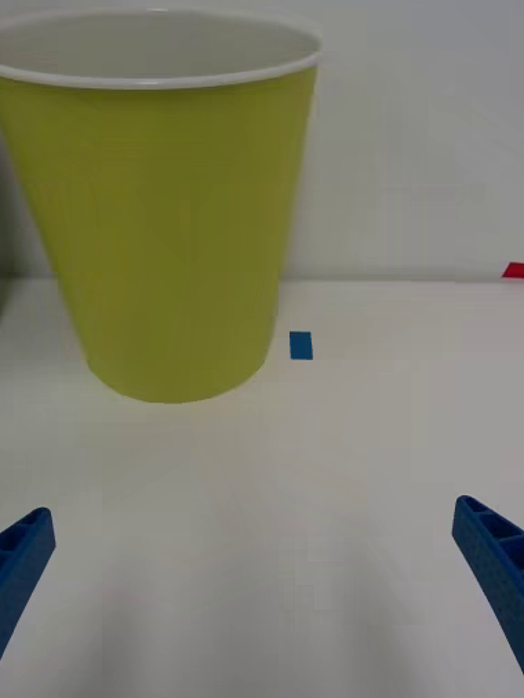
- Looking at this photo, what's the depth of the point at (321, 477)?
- ~14.2 inches
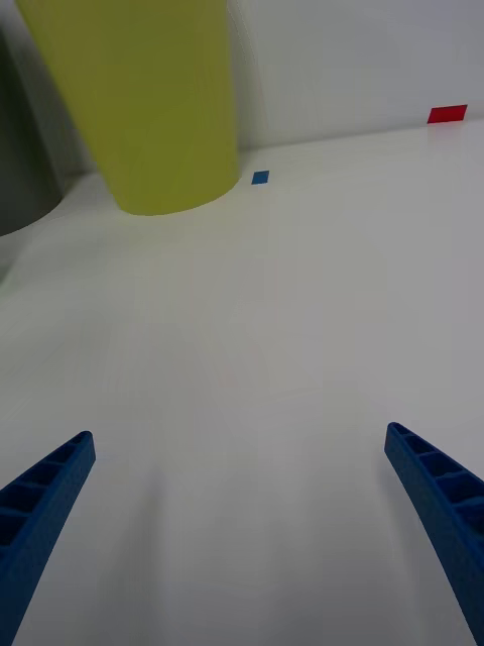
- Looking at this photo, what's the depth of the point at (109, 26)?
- ~12.4 inches
